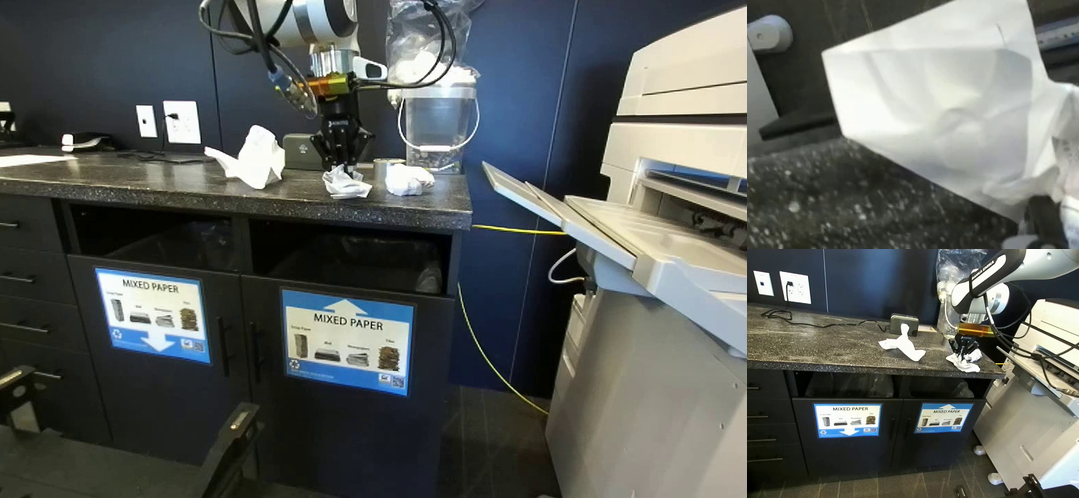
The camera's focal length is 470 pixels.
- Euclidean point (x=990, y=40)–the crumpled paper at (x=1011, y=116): 0.025 meters.
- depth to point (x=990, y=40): 0.147 meters.
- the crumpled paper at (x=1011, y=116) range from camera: 0.151 meters.
